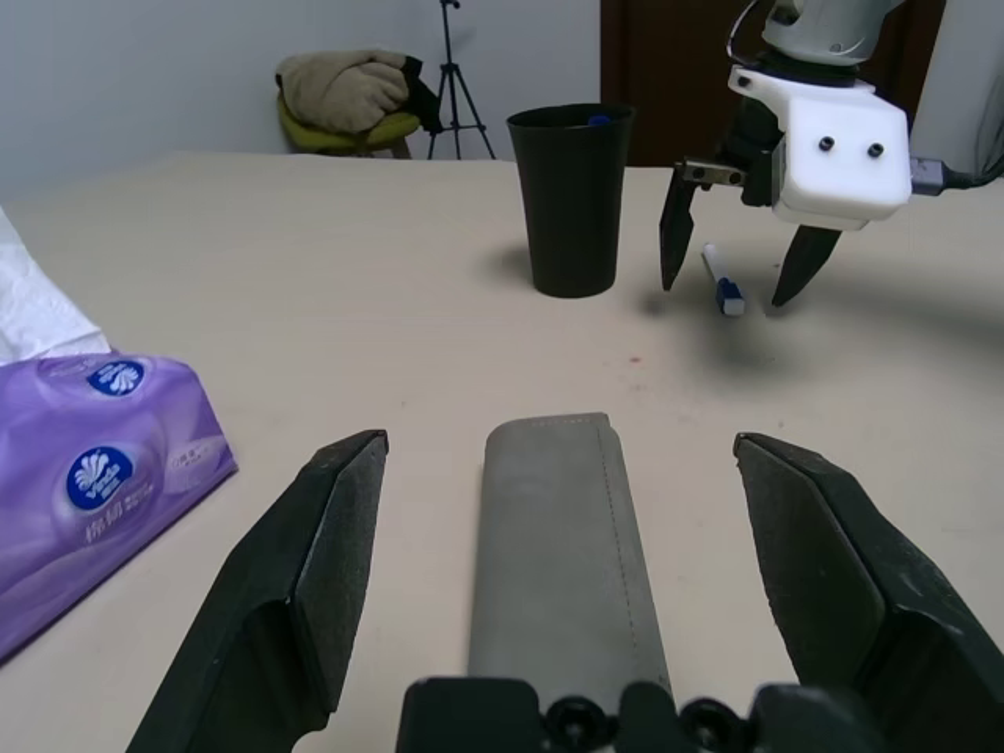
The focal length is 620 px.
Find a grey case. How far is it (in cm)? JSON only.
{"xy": [562, 620], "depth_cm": 18.6}
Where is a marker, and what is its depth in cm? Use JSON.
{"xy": [727, 291], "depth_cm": 39.8}
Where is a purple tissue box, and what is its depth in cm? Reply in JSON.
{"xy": [113, 446], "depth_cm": 24.3}
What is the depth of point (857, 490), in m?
0.091
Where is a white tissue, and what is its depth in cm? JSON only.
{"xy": [43, 325], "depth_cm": 26.5}
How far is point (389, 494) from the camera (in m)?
0.280
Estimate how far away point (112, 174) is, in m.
0.966
